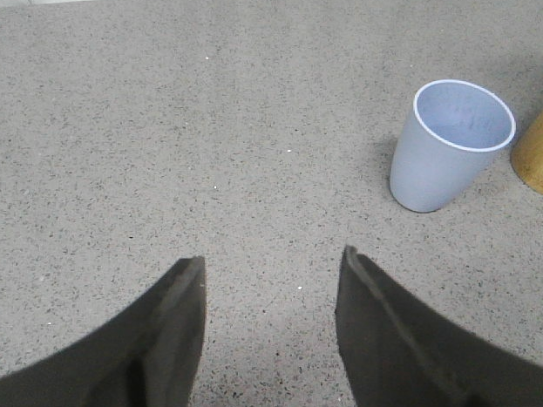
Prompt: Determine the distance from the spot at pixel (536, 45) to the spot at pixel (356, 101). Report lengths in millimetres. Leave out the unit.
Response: 292

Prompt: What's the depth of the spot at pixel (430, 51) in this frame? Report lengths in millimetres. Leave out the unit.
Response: 547

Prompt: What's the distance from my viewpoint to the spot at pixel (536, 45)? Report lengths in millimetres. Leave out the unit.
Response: 574

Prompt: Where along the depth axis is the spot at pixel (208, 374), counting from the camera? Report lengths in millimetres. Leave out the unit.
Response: 313

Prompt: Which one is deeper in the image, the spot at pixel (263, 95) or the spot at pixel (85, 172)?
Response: spot at pixel (263, 95)

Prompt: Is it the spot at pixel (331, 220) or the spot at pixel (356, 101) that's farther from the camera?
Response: spot at pixel (356, 101)

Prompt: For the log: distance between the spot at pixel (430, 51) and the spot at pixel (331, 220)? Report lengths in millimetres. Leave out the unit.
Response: 302

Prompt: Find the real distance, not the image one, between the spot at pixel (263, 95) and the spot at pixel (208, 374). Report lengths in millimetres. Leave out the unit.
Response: 297

